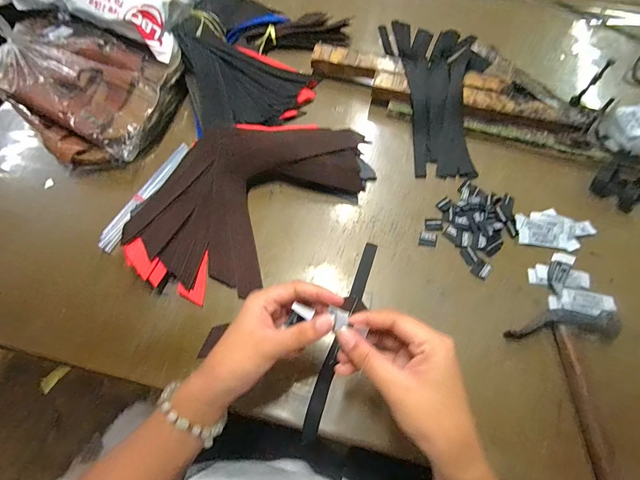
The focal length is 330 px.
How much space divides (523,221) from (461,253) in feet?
0.333

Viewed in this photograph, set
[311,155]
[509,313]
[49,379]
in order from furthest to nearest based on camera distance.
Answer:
1. [49,379]
2. [311,155]
3. [509,313]

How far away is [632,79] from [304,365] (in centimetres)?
76.4

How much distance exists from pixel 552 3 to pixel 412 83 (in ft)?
1.522

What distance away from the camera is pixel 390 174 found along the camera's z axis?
1.666 ft

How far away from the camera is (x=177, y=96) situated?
548 millimetres

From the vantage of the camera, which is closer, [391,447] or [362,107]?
[391,447]

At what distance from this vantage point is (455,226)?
46.5cm

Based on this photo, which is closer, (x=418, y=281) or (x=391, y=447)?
(x=391, y=447)

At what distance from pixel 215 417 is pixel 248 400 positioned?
101 millimetres

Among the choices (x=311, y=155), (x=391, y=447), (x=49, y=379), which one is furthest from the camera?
(x=49, y=379)

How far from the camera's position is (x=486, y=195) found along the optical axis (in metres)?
0.482

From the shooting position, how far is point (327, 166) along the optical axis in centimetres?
48.5

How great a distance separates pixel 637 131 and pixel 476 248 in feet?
0.969

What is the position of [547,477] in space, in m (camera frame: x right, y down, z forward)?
(0.234, 0.244, 0.344)

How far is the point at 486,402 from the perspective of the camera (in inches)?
15.06

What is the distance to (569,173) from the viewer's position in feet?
1.673

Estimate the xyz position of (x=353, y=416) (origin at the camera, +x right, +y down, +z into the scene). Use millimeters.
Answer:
(37, 194, 369)

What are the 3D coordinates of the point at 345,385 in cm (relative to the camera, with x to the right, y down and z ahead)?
(2.8, 16.4, 37.9)

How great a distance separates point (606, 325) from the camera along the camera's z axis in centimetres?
38.8

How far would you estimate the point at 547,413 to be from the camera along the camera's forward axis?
0.369m

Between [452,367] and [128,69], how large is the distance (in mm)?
575
